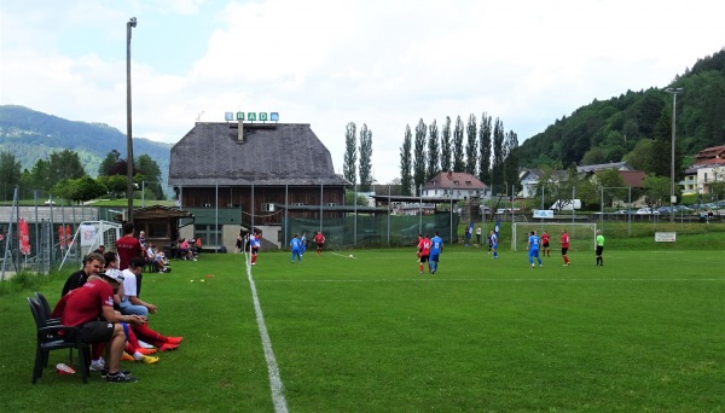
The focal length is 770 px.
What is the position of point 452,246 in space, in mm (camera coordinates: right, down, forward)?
(6435, 2894, 55094)

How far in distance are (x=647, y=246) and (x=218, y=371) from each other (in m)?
49.4

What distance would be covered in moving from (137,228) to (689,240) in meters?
37.8

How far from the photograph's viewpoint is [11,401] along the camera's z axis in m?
7.73

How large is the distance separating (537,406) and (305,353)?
12.7 feet

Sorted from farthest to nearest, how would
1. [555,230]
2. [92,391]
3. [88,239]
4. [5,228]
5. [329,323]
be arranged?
[555,230] → [5,228] → [88,239] → [329,323] → [92,391]

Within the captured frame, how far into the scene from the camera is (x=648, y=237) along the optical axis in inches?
2251

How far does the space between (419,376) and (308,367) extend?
1.41 meters

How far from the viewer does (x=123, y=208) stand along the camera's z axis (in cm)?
5928

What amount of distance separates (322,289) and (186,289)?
3723 mm

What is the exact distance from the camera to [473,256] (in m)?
43.8

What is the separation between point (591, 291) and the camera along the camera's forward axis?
20656mm

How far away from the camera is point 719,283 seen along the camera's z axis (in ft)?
77.4

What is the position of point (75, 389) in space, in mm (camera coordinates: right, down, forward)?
(-3121, 1991, 8383)

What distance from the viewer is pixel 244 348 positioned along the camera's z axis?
10969mm

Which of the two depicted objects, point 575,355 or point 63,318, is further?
point 575,355

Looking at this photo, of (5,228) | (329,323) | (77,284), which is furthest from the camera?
(5,228)

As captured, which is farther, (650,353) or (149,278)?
(149,278)

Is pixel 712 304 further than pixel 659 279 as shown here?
No

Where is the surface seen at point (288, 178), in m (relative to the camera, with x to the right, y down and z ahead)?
(-6.88, -2.63, 71.38)

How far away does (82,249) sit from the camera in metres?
32.0

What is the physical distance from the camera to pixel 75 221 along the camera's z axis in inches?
1217

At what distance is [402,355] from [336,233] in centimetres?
4303
